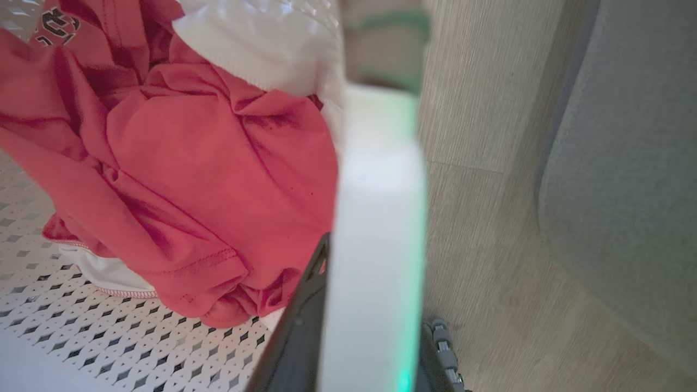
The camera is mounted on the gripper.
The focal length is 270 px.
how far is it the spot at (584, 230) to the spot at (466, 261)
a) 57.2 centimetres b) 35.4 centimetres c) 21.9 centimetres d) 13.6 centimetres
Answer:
c
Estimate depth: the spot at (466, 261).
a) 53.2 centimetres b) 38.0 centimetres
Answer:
b
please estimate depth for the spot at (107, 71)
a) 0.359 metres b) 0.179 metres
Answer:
b
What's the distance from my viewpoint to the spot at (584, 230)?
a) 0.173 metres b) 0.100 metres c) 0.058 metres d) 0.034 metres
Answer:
a
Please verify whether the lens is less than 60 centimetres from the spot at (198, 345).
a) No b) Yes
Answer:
b
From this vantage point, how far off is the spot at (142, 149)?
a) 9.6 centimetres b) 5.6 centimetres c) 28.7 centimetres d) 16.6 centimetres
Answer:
d
